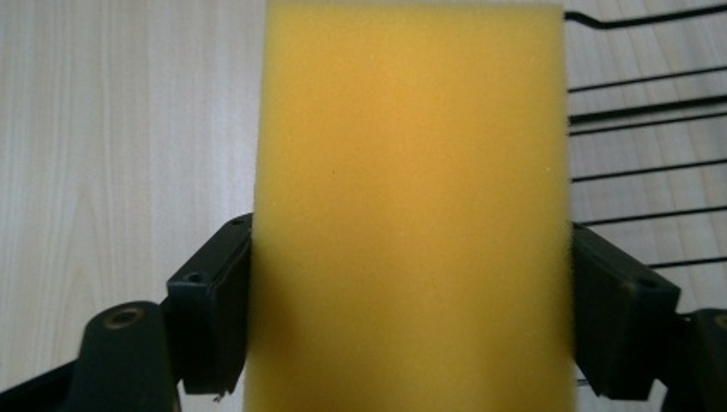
**Question:** At what distance from the camera does the point at (x=144, y=24) appear? Use a full sentence.
**Answer:** Relative to the camera, the point at (x=144, y=24) sits at a depth of 21.2 centimeters.

**Question:** Next: the point at (x=360, y=236) or the point at (x=672, y=249), which is closer to the camera? Use a full sentence.
**Answer:** Of the point at (x=360, y=236) and the point at (x=672, y=249), the camera is closer to the point at (x=360, y=236).

**Question:** Out of the point at (x=148, y=201) and the point at (x=419, y=395), which one is the farther away? Use a full sentence.
**Answer:** In terms of distance to the camera, between the point at (x=148, y=201) and the point at (x=419, y=395) the larger belongs to the point at (x=148, y=201).

**Question:** So how far away from us is the point at (x=156, y=237) in this picture? Use a full sentence.
**Answer:** As far as I can tell, the point at (x=156, y=237) is 18.7 centimeters from the camera.

**Question:** What is the depth value of the point at (x=630, y=155)? Use a full sentence.
**Answer:** In camera coordinates, the point at (x=630, y=155) has a depth of 17.2 centimeters.

**Question:** Next, the distance between the point at (x=419, y=395) and the point at (x=156, y=237). Use a full sentence.
**Answer:** As the crow flies, the point at (x=419, y=395) to the point at (x=156, y=237) is 16.9 centimeters.

**Question:** What is the true 3D distance from the point at (x=360, y=236) to the point at (x=144, y=24)? Use a full sentence.
**Answer:** The straight-line distance between the point at (x=360, y=236) and the point at (x=144, y=24) is 22.1 centimeters.

**Question:** Say how far the point at (x=148, y=201) is from the point at (x=630, y=155). Use a full sentence.
**Answer:** Measured point to point, the point at (x=148, y=201) and the point at (x=630, y=155) are 23.7 centimeters apart.

